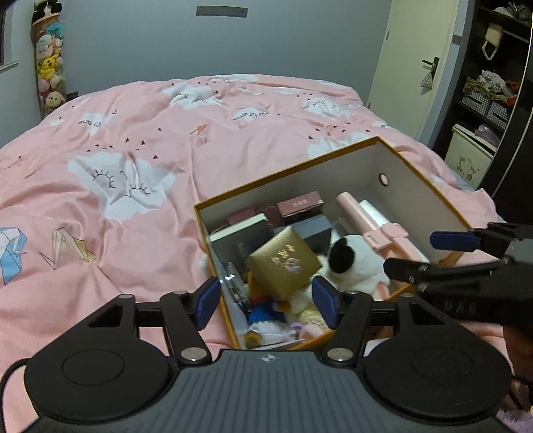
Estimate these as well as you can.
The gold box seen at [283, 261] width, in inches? Around 2.6 inches across.
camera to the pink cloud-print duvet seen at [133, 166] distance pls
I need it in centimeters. Depth: 47.6 centimeters.
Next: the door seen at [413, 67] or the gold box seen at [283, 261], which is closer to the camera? Looks like the gold box.
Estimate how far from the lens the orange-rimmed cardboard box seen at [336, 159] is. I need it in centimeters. The orange-rimmed cardboard box seen at [336, 159] sits about 35.3 centimeters away.
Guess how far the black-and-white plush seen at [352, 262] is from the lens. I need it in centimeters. It's roughly 26.7 centimeters from the lens.
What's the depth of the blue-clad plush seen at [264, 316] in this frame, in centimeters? Around 27.6 centimeters.
